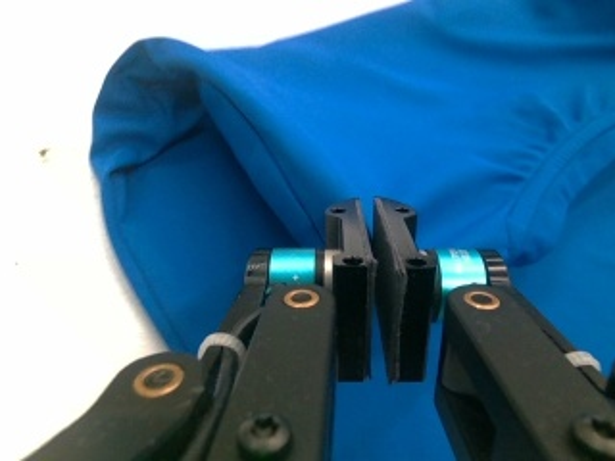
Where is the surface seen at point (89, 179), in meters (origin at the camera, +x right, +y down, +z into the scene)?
(-0.080, -0.019, 0.157)

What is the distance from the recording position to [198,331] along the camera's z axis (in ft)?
0.411

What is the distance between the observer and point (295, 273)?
88mm

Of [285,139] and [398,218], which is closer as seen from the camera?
[398,218]

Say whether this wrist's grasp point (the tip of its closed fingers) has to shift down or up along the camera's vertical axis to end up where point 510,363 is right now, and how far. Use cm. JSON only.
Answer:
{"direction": "down", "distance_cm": 1.7}

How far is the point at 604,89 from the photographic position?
0.235 metres

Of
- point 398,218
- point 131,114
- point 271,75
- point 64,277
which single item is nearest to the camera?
point 398,218

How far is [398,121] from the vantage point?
199 millimetres

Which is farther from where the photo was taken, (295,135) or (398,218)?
(295,135)

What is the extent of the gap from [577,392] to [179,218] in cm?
13.1

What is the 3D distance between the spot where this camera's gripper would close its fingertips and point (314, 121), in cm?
8.9

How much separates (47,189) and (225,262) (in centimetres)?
6.9

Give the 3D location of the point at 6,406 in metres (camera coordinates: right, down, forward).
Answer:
(-0.081, 0.047, 0.116)

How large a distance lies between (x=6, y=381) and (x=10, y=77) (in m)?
0.122

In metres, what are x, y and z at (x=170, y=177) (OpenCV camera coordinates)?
(-0.052, -0.020, 0.163)

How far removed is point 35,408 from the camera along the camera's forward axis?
0.385ft

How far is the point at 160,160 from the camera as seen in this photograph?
166mm

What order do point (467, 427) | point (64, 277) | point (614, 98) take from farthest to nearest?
point (614, 98) > point (64, 277) > point (467, 427)

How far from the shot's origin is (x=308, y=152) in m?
0.143

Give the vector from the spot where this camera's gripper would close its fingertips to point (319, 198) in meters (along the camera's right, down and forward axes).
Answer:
(-0.012, -0.013, 0.031)

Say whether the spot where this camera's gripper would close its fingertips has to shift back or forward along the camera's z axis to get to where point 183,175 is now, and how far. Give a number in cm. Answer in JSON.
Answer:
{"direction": "forward", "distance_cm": 5.4}

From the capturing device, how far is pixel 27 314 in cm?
12.9

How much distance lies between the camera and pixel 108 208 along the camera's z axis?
15.1 centimetres

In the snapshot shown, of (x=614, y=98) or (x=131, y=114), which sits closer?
(x=131, y=114)

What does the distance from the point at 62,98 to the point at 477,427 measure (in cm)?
18.7

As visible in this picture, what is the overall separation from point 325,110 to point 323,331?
0.469ft

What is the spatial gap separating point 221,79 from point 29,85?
0.092m
